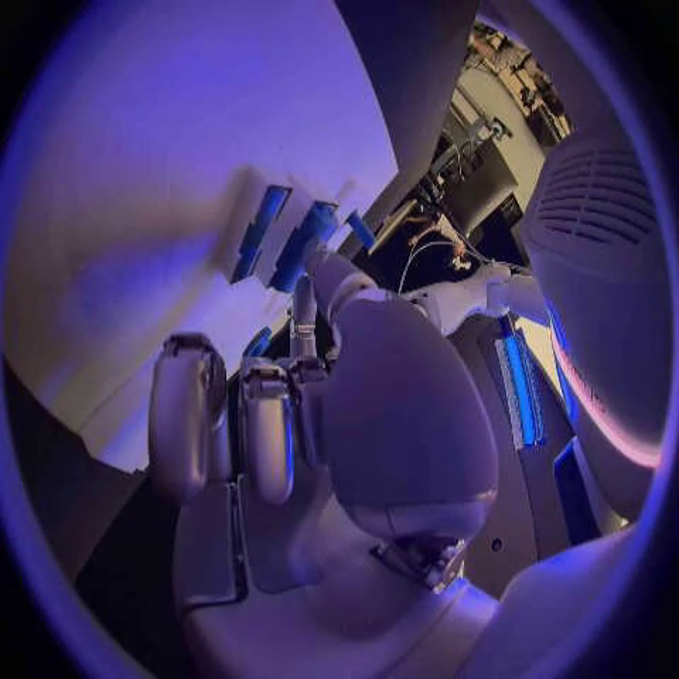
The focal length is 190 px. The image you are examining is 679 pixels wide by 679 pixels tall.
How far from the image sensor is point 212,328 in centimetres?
14.4

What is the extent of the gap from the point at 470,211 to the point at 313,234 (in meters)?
1.515

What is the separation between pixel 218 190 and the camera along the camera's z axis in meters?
0.062

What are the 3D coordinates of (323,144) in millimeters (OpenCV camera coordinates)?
(-7, -93, 91)

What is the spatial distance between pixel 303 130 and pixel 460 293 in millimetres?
475

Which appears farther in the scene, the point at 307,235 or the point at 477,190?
the point at 477,190

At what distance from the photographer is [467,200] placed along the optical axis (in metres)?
1.029

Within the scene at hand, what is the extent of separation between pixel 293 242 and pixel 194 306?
73mm

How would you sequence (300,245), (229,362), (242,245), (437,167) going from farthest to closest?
1. (437,167)
2. (229,362)
3. (300,245)
4. (242,245)

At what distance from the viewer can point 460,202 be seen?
105.9cm

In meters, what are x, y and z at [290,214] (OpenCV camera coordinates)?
(-0.025, -0.057, 0.098)

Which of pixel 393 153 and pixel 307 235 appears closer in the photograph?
pixel 307 235

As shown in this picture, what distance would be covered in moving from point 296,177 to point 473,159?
163.4 centimetres

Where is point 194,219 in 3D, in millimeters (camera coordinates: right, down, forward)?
(-59, -40, 61)

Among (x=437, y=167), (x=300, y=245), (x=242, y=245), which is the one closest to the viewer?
(x=242, y=245)

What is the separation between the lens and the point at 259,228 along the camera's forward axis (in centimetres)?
8.8

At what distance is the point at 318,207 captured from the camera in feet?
0.349

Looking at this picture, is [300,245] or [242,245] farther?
[300,245]

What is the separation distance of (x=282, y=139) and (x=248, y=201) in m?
0.029

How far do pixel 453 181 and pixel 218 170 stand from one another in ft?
5.351

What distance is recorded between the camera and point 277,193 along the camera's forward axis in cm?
7.8

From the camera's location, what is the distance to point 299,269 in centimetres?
13.1

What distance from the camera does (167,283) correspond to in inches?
2.71
